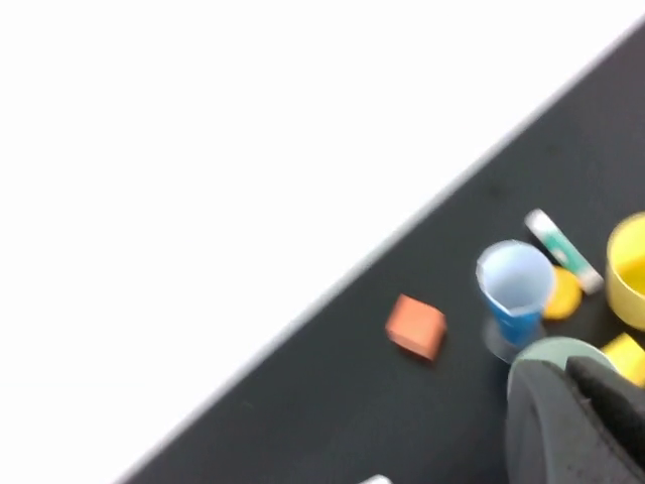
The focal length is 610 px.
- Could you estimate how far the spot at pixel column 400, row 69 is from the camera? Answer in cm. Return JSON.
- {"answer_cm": 49.7}
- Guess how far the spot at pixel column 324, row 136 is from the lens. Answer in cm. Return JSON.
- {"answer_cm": 48.6}
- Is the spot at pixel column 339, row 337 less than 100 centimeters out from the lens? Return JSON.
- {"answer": true}
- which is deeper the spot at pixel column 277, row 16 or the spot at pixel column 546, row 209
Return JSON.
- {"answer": "spot at pixel column 546, row 209"}
